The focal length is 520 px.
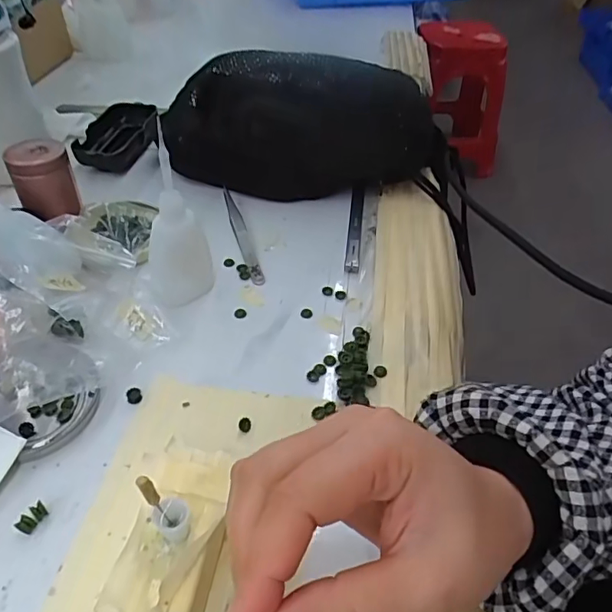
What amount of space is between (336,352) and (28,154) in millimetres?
277

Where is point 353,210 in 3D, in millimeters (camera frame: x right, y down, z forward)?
(42, -85, 461)

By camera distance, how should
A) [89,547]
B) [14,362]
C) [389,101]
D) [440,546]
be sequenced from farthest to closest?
[389,101] → [14,362] → [89,547] → [440,546]

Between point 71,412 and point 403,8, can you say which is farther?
point 403,8

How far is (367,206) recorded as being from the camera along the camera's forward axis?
0.470m

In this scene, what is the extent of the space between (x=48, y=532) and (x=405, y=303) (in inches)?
10.14

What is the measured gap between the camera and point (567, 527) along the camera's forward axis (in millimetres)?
221

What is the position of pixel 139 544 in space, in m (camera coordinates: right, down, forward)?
(-0.071, 0.102, 0.221)

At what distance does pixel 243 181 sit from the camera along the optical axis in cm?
46.4

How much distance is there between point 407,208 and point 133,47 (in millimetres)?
560

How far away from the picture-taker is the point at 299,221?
45.4 cm

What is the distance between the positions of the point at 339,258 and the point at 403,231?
60 millimetres

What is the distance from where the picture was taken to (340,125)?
0.470 meters

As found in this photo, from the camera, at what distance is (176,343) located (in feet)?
1.102

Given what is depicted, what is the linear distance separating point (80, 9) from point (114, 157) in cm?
35.2

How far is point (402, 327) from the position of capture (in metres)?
0.357

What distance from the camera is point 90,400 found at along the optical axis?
0.308m

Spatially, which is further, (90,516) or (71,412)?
(71,412)

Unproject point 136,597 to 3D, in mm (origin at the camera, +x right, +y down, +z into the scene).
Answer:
(-66, 115, 204)

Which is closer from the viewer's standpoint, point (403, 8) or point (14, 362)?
point (14, 362)

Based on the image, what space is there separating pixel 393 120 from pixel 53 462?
0.375 metres

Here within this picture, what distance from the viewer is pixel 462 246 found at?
506mm

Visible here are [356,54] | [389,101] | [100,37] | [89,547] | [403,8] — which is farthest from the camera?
[356,54]
